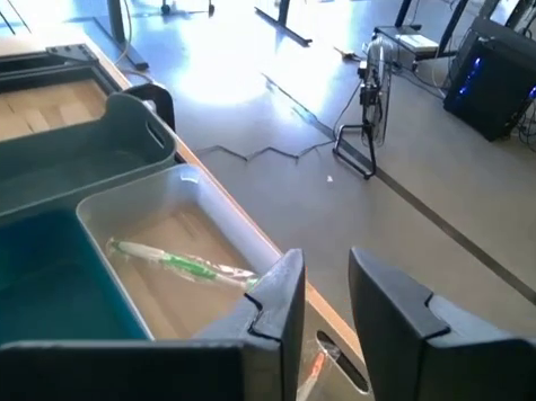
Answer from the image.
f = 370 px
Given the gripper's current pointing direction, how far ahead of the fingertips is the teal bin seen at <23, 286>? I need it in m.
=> 0.189 metres
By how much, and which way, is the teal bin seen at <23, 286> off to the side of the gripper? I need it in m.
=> left by 0.265 metres
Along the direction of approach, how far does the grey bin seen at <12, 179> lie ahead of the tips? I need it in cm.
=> 29.3 centimetres
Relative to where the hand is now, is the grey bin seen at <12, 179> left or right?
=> left
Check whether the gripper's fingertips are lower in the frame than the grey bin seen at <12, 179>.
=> yes
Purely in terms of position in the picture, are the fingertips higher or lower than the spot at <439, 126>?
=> lower
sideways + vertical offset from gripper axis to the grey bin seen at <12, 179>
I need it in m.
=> left by 0.332 metres / down by 0.069 metres
